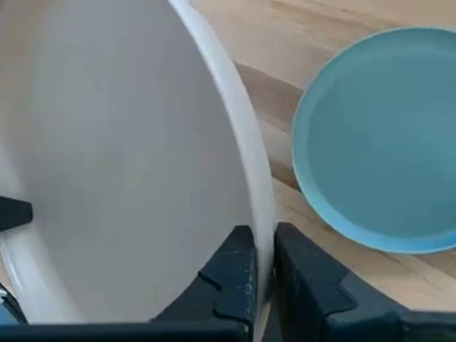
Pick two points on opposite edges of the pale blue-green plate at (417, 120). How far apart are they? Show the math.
Real size ≈ 18.6 cm
Edges: (417, 28), (417, 252)
Size in pixels = 252 - 28 = 224 px
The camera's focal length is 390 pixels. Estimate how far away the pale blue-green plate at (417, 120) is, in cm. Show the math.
Distance = focal length · real size / size in pixels = 390 · 18.6 / 224 = 32.4 cm
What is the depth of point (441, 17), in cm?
32.8
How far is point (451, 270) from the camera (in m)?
0.312
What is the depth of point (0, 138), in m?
0.213
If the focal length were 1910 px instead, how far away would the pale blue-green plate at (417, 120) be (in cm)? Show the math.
Distance = focal length · real size / size in pixels = 1910 · 18.6 / 224 = 158.6 cm
